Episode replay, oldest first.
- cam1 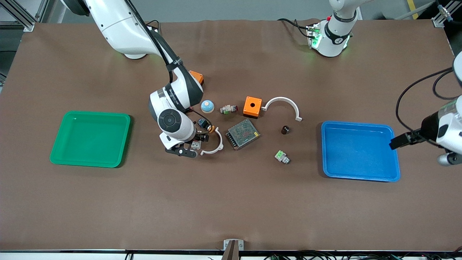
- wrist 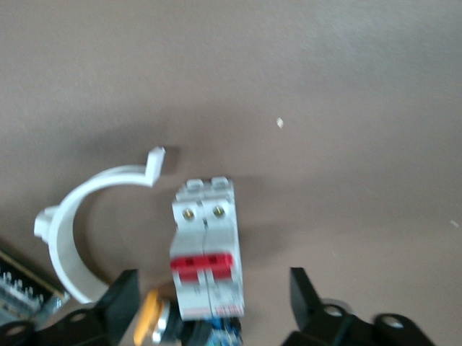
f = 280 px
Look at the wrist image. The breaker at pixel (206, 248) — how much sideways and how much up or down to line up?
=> left by 0.1in / up by 0.9in
